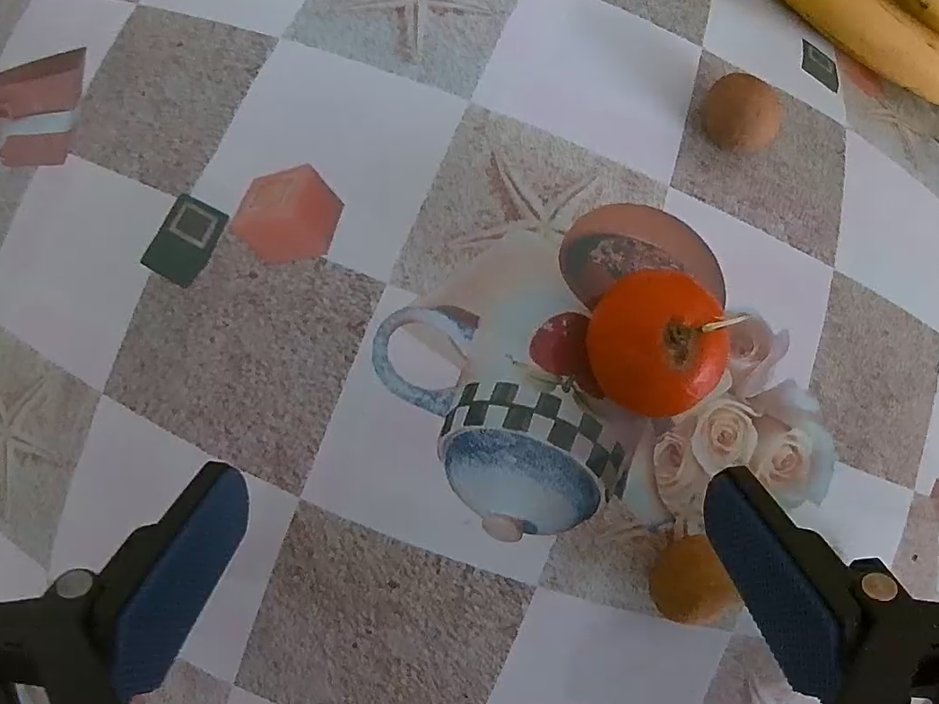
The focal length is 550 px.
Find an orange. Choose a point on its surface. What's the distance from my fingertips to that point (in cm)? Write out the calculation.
Where the fingertips would meet: at (470, 448), depth ≈ 13.1 cm
Orange: at (657, 343), depth ≈ 12.0 cm
Forward = object depth - fingertip depth = 12.0 - 13.1 = -1.1 cm
Right of the fingertips ≈ 4.2 cm
Down from the fingertips ≈ -2.6 cm
Total distance = √(forward² + right² + down²) = √((-1.1)² + 4.2² + (-2.6)²) = 5.1 cm
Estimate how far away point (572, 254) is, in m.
0.154
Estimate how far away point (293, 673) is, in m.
0.120
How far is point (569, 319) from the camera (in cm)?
15.0
